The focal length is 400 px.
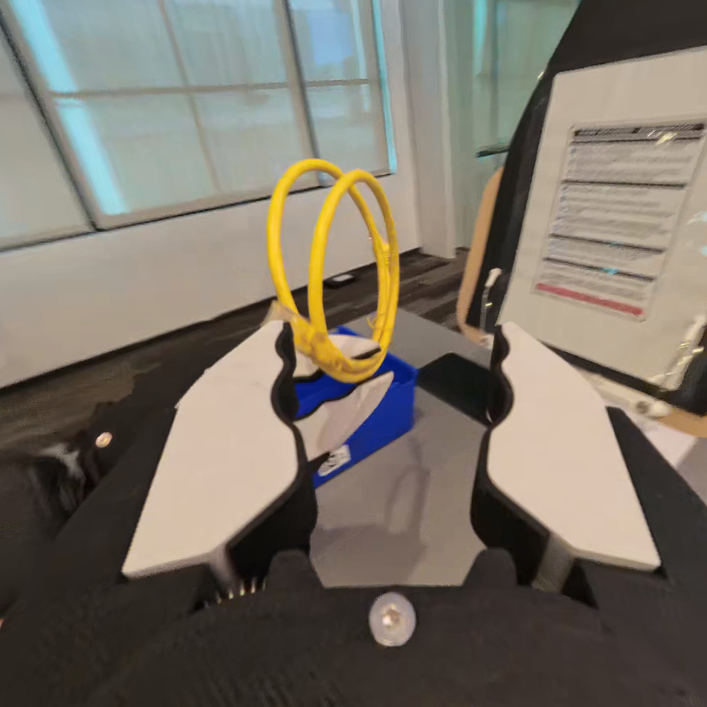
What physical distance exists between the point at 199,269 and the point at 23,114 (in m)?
1.11

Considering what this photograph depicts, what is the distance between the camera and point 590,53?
1.322 ft

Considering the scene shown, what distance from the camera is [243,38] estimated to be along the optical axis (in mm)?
2598

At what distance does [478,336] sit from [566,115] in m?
0.27

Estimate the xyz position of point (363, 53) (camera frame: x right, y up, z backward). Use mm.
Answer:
(101, 2323, -3010)

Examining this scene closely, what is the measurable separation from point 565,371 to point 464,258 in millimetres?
3667

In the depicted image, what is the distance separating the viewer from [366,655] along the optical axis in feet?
0.16

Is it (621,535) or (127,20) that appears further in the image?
(127,20)

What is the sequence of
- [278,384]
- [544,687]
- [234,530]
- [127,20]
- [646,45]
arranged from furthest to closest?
[127,20] → [646,45] → [278,384] → [234,530] → [544,687]

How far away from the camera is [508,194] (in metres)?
0.46

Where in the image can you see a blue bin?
(386, 412)

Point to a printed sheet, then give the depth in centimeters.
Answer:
(642, 218), 34.2 centimeters

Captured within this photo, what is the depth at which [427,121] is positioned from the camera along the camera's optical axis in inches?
124.74

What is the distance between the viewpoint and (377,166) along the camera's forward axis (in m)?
3.38

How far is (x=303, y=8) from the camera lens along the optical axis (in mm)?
2705

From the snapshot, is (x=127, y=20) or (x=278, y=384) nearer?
(x=278, y=384)

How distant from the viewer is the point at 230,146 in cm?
277.0

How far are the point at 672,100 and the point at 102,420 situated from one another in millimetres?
482

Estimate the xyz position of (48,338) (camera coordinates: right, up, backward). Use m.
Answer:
(-1.756, 0.094, -2.560)

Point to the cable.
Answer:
(324, 259)
